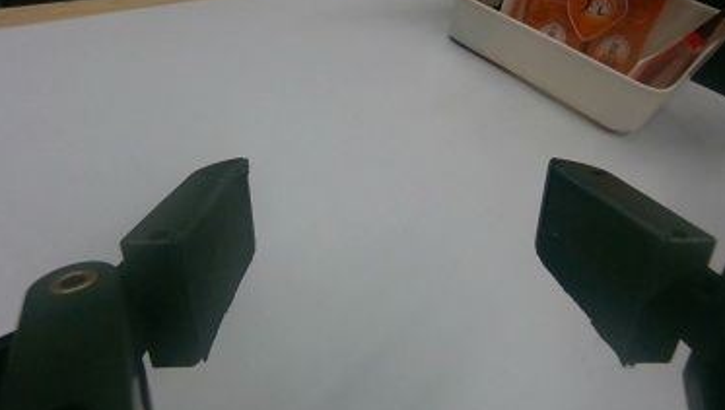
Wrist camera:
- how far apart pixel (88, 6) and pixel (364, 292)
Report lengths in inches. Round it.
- 14in
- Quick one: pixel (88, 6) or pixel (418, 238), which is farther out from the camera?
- Pixel (88, 6)
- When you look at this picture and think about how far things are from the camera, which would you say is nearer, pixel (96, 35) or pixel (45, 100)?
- Pixel (45, 100)
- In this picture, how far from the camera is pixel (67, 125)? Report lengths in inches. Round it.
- 10in
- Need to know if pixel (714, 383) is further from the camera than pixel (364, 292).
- No
